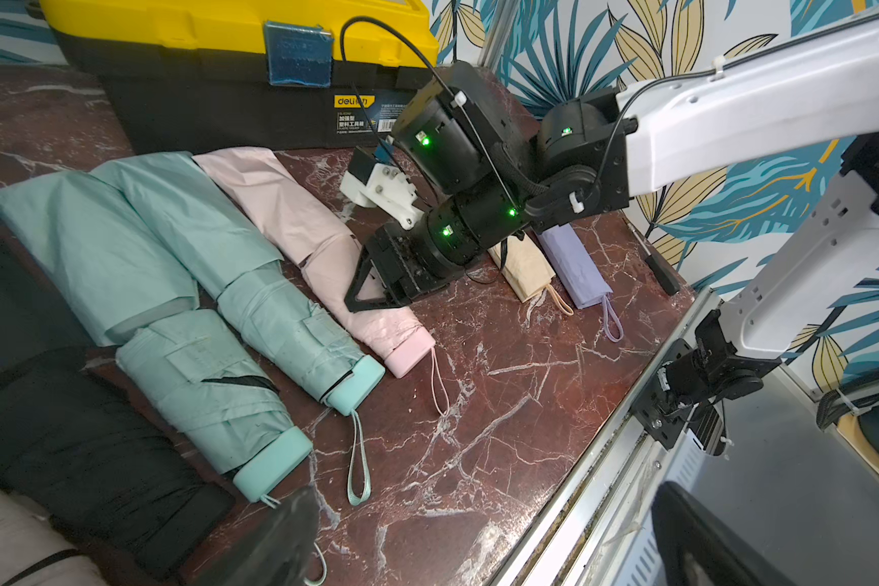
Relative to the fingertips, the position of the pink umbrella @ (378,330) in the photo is higher.
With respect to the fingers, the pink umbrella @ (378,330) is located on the left.
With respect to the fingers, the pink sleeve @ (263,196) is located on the left.
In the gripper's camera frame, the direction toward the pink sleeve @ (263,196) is up.
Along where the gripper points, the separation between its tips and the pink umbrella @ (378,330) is 9.4 inches.
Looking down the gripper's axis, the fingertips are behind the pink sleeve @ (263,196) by 13.0 inches.
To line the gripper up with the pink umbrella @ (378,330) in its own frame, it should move 4.4 inches left and 3.7 inches down.
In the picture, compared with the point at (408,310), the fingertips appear lower.
